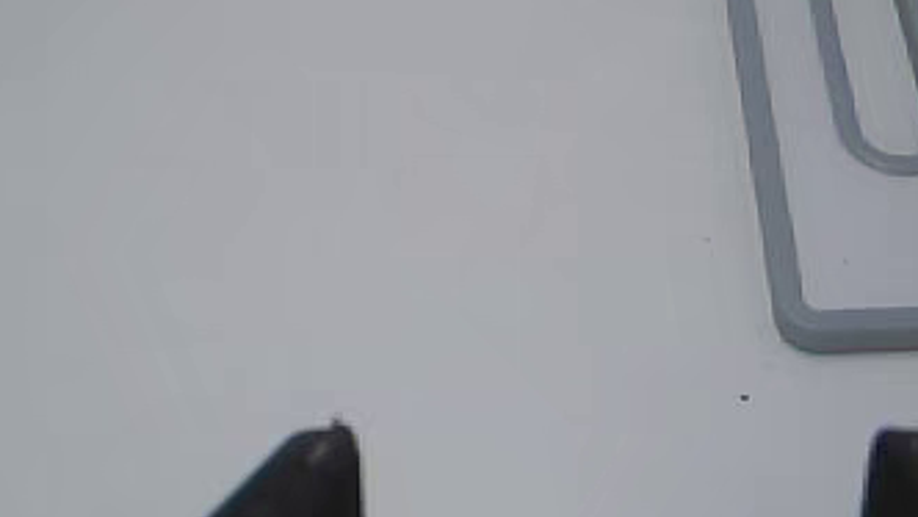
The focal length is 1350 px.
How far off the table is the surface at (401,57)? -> 0 inches
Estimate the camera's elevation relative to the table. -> 13 inches
